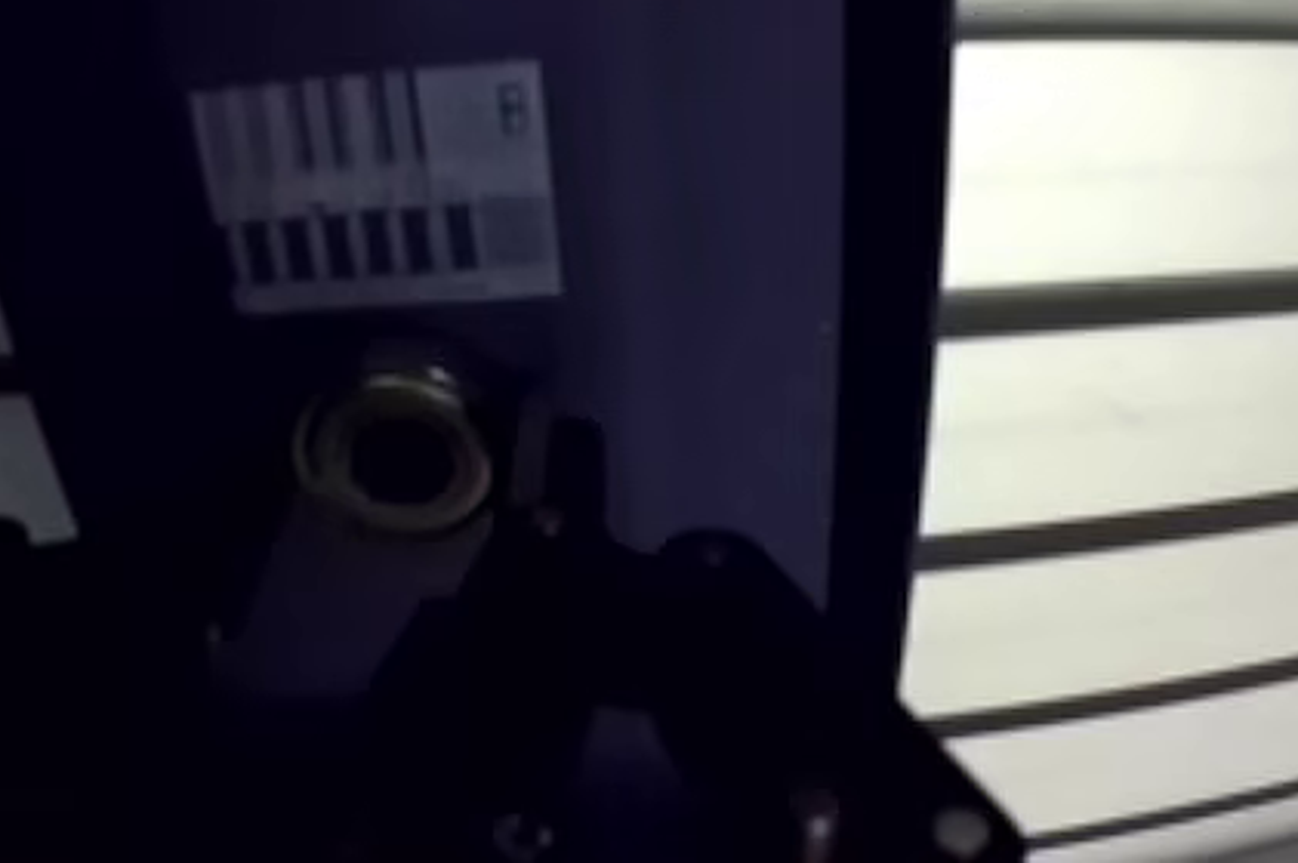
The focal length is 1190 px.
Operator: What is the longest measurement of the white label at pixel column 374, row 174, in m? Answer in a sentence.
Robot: The estimate for the length of the white label at pixel column 374, row 174 is 0.050 metres.
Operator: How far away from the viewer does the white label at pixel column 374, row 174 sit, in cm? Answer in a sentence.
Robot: The camera sees the white label at pixel column 374, row 174 at a depth of 16.4 centimetres.
